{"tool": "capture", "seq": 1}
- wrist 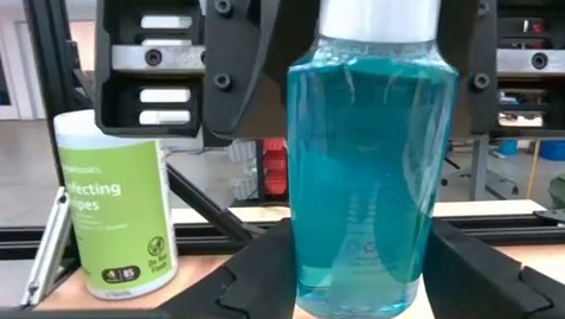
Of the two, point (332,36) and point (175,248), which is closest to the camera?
Point (332,36)
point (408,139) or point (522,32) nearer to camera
Point (408,139)
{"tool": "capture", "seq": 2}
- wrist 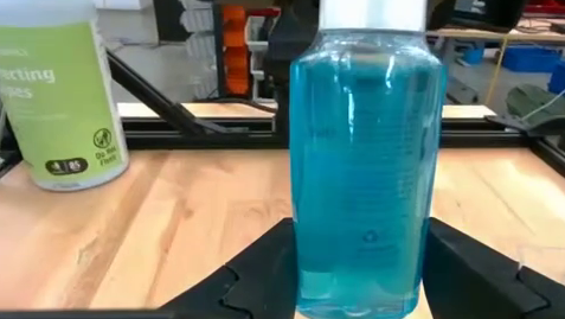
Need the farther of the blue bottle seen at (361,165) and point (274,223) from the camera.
Point (274,223)
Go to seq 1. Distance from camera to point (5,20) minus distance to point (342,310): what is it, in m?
~4.815m
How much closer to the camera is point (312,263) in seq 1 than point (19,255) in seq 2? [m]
0.278m
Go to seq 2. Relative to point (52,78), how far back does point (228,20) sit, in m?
~2.261m
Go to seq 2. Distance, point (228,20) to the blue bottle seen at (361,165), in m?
~2.778m
